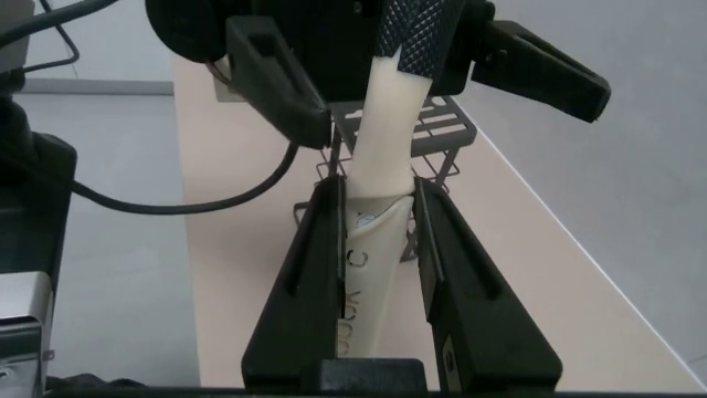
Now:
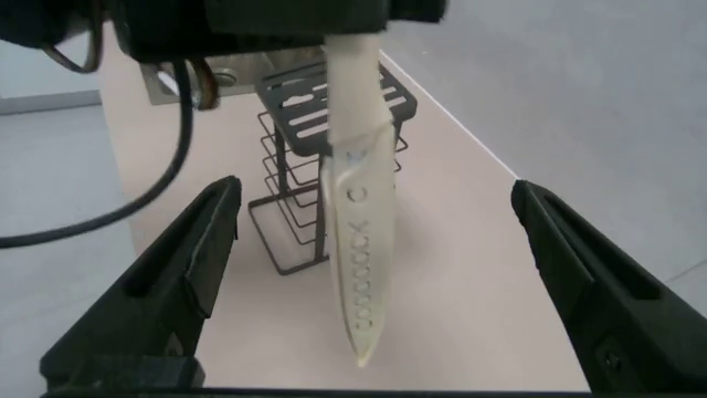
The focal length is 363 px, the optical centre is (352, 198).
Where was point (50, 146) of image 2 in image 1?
[115, 128]
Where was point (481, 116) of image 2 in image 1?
[531, 157]
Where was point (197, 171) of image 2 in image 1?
[252, 170]
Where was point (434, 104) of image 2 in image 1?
[485, 139]
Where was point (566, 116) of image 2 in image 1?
[622, 169]
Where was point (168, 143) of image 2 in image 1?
[230, 141]
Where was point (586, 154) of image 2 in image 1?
[639, 209]
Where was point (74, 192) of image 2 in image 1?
[128, 173]
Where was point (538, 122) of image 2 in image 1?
[592, 170]
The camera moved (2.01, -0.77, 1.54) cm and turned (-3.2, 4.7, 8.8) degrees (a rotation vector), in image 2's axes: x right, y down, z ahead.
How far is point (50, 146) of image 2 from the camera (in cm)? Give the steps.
Same point in image 1: (115, 128)
Lens distortion: small
Corrected for the turn = (115, 128) rotated by (3.2, -4.7, -8.8) degrees = (57, 144)
Parallax in x = 57 - 50 = 7 px, too small to triangulate
Estimated depth ≈ 154.3 cm
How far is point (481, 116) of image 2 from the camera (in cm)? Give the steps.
Same point in image 1: (531, 157)
Lens distortion: small
Corrected for the turn = (531, 157) rotated by (3.2, -4.7, -8.8) degrees = (487, 114)
Parallax in x = 487 - 481 = 6 px, too small to triangulate
Estimated depth ≈ 68.5 cm
